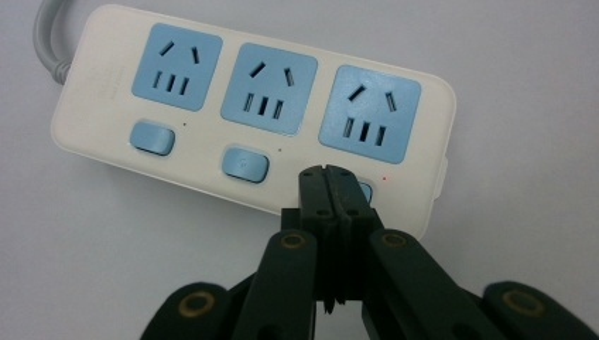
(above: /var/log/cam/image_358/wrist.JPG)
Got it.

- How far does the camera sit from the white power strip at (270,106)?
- approximately 12.6 centimetres
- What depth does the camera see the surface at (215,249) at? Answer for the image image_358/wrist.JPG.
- approximately 15.2 centimetres
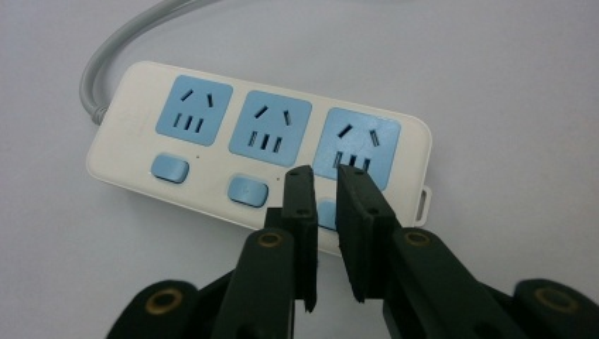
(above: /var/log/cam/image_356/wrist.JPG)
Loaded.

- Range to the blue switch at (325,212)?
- approximately 13.6 centimetres
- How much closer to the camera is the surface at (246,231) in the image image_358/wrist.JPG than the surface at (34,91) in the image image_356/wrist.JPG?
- 6.4 centimetres
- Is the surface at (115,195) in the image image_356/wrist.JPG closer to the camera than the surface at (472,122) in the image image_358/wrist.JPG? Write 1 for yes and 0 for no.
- 0
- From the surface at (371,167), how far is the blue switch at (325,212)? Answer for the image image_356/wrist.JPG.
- approximately 2.9 centimetres
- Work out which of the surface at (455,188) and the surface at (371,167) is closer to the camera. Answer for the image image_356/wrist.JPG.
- the surface at (371,167)
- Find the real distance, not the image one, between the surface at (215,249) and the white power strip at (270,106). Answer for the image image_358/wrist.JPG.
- approximately 7.6 centimetres
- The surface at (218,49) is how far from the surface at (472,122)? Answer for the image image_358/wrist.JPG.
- approximately 12.2 centimetres
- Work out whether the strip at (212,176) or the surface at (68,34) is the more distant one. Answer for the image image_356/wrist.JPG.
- the surface at (68,34)
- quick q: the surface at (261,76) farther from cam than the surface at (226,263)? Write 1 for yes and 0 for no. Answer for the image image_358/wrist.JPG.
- 0
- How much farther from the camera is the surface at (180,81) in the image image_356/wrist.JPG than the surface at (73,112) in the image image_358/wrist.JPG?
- 2.8 centimetres
